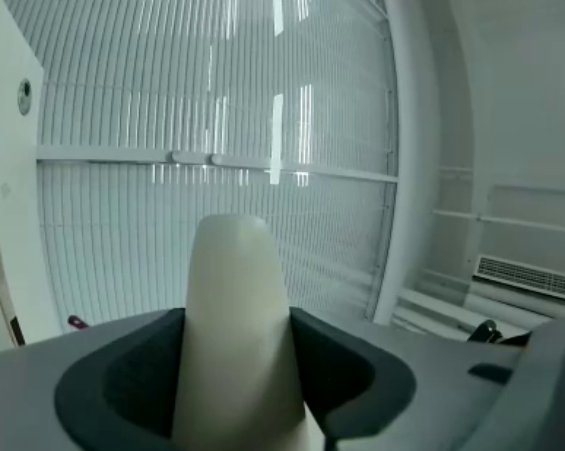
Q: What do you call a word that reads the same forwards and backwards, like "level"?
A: A word that reads the same in both directions is called a palindrome.
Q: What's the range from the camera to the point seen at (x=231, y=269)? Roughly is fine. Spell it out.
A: Four inches
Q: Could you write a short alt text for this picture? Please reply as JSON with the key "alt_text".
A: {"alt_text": "Close view of a pale, rounded object between dark gripper fingers, with a ribbed translucent panel behind it"}
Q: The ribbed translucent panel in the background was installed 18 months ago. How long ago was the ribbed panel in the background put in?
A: It was installed 18 months ago.
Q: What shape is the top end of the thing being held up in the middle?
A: Rounded and blunt
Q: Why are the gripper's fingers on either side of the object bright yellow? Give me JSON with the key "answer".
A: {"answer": "The gripper's fingers aren't bright yellow; they are black or very dark."}
